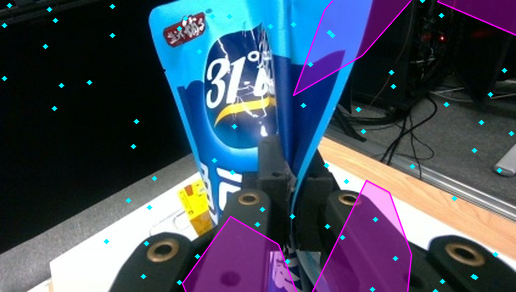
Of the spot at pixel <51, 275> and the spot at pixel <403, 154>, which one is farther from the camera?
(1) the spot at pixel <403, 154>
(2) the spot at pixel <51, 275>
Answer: 1
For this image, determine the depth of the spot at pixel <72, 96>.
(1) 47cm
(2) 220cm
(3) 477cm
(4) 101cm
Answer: 4
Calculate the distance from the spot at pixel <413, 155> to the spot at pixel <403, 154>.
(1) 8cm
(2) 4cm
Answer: 2
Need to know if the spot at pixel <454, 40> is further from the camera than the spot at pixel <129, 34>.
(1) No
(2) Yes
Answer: 2
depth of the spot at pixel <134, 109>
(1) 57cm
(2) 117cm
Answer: 2
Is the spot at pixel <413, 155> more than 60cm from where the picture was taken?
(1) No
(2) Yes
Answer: 2
